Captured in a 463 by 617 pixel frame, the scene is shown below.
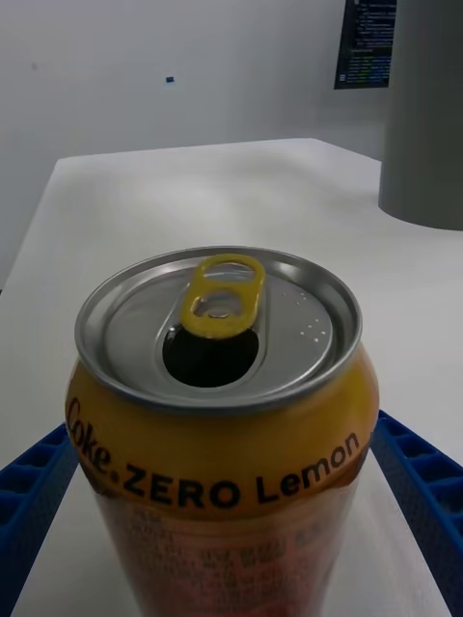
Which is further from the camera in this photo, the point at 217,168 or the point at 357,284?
the point at 217,168

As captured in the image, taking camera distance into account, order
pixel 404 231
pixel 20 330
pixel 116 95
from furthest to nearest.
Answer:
pixel 116 95
pixel 404 231
pixel 20 330

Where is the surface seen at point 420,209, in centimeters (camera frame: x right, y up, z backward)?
(22.5, 11.9, -43.9)

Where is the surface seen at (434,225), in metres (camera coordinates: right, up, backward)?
(0.241, 0.101, -0.439)

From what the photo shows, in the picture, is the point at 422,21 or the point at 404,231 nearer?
the point at 422,21

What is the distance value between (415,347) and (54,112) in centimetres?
167.8

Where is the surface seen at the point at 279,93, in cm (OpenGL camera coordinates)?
(22.8, 96.3, -166.2)

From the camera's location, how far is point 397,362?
0.248 m

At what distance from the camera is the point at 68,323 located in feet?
0.948

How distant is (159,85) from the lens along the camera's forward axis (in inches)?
60.18

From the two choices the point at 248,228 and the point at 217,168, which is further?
the point at 217,168

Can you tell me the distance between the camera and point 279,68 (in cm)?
160.8

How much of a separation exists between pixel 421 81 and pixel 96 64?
1455 millimetres

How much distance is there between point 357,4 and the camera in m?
1.295

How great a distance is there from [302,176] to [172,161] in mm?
273

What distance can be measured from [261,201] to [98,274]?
283mm

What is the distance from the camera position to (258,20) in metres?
1.496

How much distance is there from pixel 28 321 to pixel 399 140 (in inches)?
16.90

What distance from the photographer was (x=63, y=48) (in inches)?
54.57

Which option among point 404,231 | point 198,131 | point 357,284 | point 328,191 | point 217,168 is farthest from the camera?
point 198,131

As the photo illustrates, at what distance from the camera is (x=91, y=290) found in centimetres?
33.0

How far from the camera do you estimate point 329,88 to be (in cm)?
170.3

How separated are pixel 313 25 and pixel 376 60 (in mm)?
344
